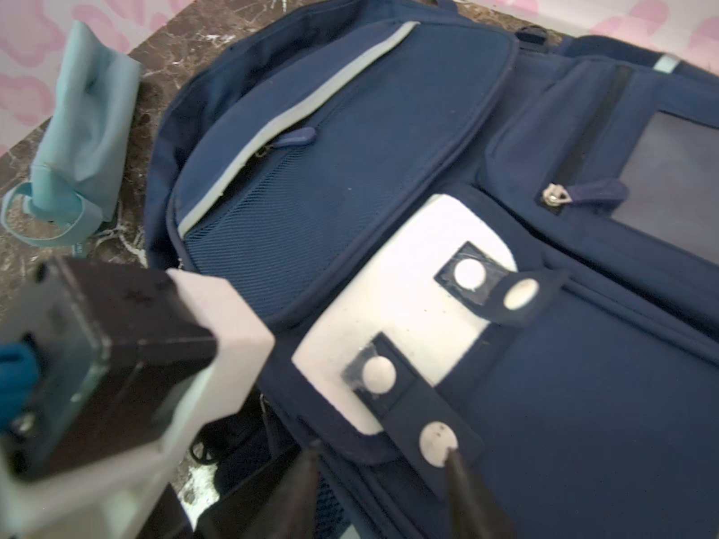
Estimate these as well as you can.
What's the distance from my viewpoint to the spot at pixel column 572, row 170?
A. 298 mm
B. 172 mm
B.
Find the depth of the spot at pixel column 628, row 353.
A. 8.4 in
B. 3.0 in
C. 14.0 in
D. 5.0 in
D.
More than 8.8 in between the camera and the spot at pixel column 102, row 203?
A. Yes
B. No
A.
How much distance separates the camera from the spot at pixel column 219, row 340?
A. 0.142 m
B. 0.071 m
B.
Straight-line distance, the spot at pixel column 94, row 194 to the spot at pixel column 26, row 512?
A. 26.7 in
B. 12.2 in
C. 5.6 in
B.
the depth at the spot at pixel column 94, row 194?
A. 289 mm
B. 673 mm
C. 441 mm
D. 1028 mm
A.
